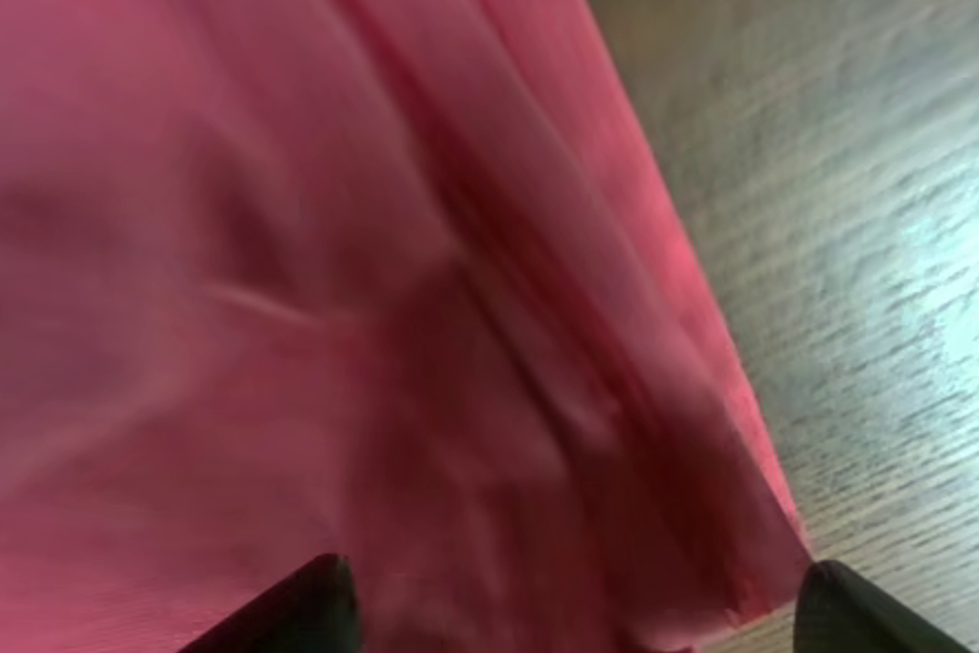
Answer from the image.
Can you confirm the cloth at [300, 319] lies to the right of the end effector?
Answer: No.
Homework: given the wrist camera view, must the robot's hand move up or down to point directly at the cloth?
Answer: Up.
